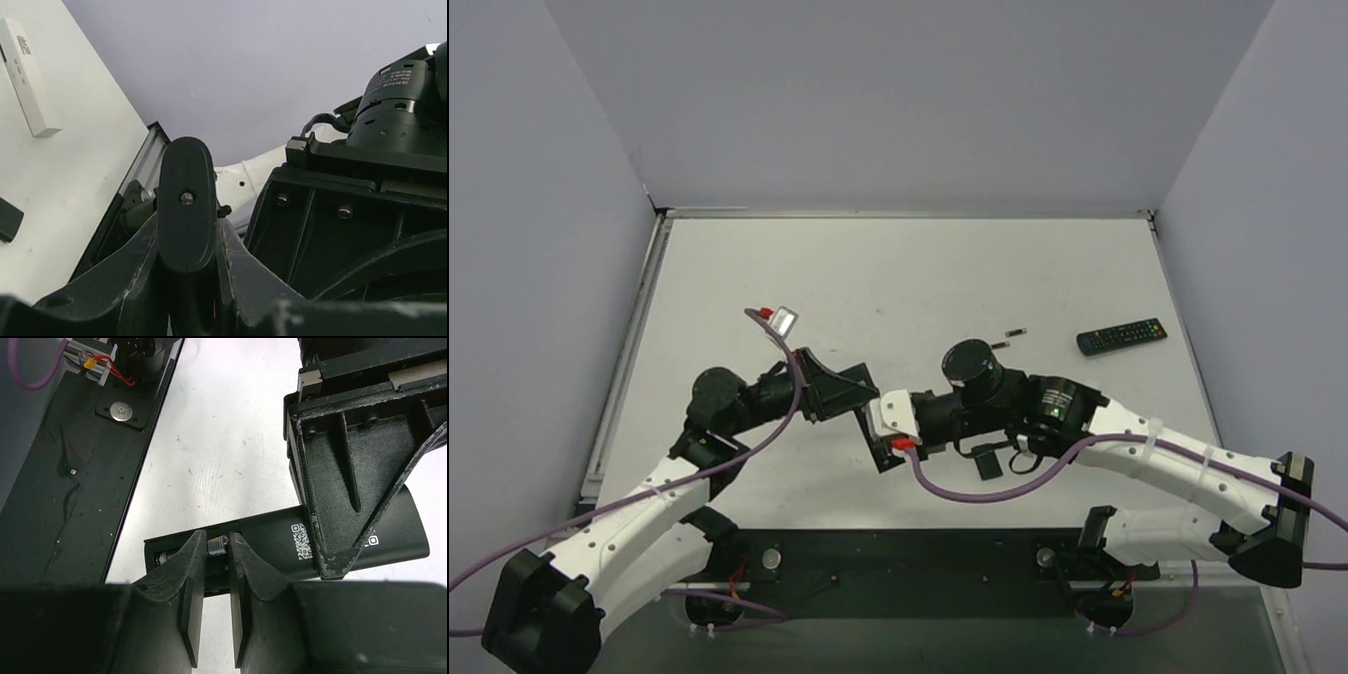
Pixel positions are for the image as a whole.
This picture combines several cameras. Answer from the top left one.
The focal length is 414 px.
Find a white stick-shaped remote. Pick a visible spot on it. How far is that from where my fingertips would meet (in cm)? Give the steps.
Where the fingertips would meet: at (192, 223), depth ≈ 14.9 cm
White stick-shaped remote: at (29, 76), depth ≈ 49.3 cm
Forward = object depth − fingertip depth = 49.3 − 14.9 = 34.4 cm
Right of the fingertips ≈ -20.9 cm
Down from the fingertips ≈ -13.6 cm
Distance = √(forward² + right² + down²) = √(34.4² + (-20.9)² + (-13.6)²) = 42.5 cm
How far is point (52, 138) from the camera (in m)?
0.524
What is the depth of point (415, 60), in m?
0.260
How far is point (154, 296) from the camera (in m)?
0.091
